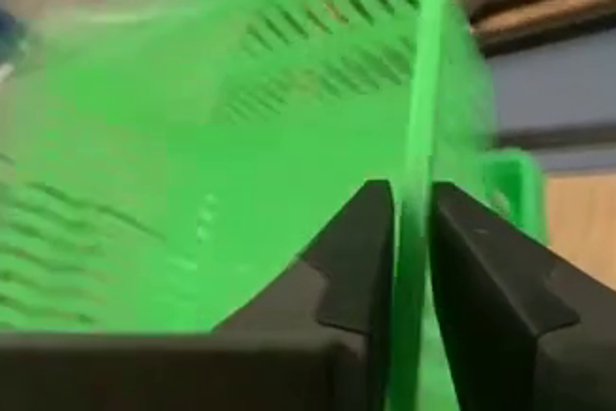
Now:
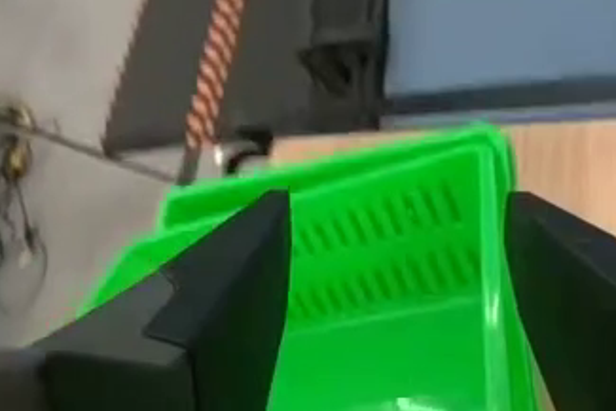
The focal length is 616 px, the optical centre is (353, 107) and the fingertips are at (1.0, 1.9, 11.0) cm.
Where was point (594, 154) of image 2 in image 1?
out of view
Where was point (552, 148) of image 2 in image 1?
[586, 202]
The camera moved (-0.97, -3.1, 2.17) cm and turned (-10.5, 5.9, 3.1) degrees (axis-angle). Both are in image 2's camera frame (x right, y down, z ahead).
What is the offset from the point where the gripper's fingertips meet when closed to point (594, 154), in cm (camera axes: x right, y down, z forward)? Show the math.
In image 1: out of view, so can't triangulate
Depth ≈ 24.1 cm
Right of the camera = (x - centre x) · depth / focal length = (594 - 353) · 24.1 / 616 = 9.4 cm
Down from the camera = (y - centre y) · depth / focal length = (154 - 107) · 24.1 / 616 = 1.8 cm
From the fingertips = (right, down, depth) - fingertips = (9.4, 1.8, 24.1) - (1.0, 1.9, 11.0) = (8.4, -0.1, 13.1) cm
Would the fingertips close on that exact spot? no
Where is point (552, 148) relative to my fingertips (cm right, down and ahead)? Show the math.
In image 1: (586, 202)
Lens distortion: small
Corrected for the turn = (586, 202) rotated by (10.5, -5.9, -3.1) degrees = (516, 77)
Shift in y = 77 - 148 = -71 px
Pixels from centre = 77 - 107 = -30 px
Depth = (focal length · move down - pixels from centre · move ahead) / shift = (616 · (-3.1) - (-30) · 2.17) / (-71) = (-1909.6 - (-65.1)) / (-71) = -1844.5 / (-71) = 26.0 cm
Right of the camera = (x - centre x) · depth / focal length = (552 - 353) · 26.0 / 616 = 8.4 cm
Down from the camera = (y - centre y) · depth / focal length = (148 - 107) · 26.0 / 616 = 1.7 cm
From the fingertips = (right, down, depth) - fingertips = (8.4, 1.7, 26.0) - (1.0, 1.9, 11.0) = (7.4, -0.2, 15.0) cm
Would the fingertips close on that exact spot? no
